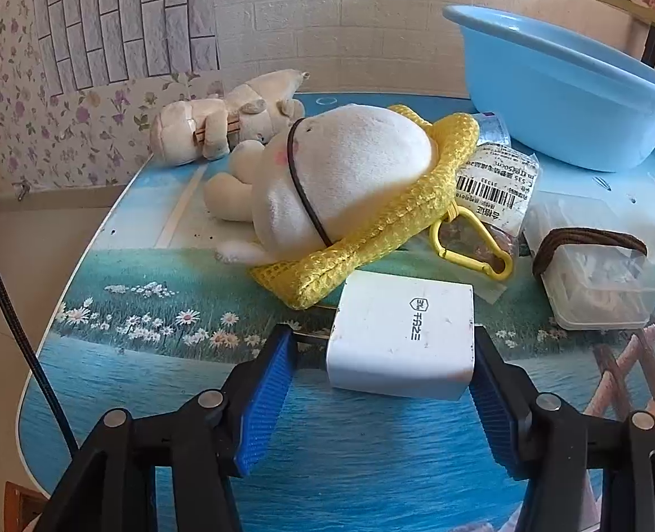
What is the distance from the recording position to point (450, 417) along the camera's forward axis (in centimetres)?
10.8

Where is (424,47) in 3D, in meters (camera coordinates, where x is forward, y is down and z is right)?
(0.647, -0.497, 0.206)

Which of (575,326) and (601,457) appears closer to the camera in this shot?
(601,457)

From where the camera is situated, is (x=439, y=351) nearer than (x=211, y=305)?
Yes

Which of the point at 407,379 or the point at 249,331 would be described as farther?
the point at 249,331

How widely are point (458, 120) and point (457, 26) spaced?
697mm

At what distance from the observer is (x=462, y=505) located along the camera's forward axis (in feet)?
0.281

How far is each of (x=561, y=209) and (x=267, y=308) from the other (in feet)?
0.486

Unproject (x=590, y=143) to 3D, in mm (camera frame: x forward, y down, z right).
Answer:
(182, -86, 185)

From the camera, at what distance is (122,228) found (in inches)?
7.38

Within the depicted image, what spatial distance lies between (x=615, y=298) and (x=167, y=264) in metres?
0.207

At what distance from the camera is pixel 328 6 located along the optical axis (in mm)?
598

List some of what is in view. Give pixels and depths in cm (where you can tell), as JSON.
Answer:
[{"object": "barcode-labelled packet", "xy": [499, 187], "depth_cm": 14.6}, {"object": "white plush toy", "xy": [336, 170], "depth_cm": 11.8}, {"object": "white charger block", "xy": [404, 334], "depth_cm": 10.3}, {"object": "yellow mesh bag", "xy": [375, 227]}, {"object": "brown hair band", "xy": [596, 237]}]

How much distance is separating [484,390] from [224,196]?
0.143m

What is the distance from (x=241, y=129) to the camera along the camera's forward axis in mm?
212

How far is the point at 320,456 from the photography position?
0.103 meters

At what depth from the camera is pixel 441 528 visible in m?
0.081

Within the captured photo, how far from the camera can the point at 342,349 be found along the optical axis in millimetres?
102
